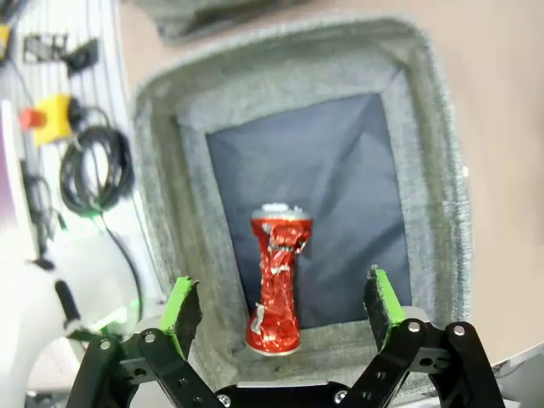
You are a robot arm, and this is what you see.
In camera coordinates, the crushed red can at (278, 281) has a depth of 25 centimetres.
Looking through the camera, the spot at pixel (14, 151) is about 46 centimetres away.
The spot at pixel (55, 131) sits 41 centimetres from the camera.
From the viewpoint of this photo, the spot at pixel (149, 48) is 28 centimetres away.
